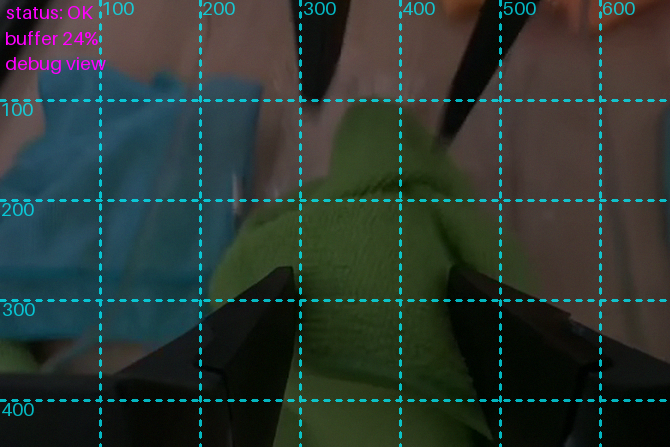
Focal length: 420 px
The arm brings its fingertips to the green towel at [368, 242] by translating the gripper 1 millimetre left, 12 millimetres up and 6 millimetres forward.
